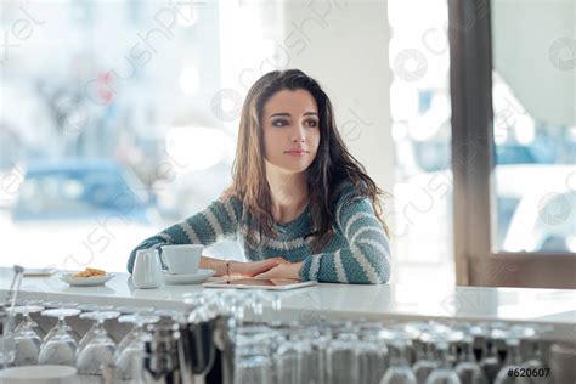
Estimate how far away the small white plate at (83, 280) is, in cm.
245.5
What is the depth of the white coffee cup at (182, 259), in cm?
249.8
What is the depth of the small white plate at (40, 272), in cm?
277.9
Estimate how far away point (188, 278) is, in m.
2.459
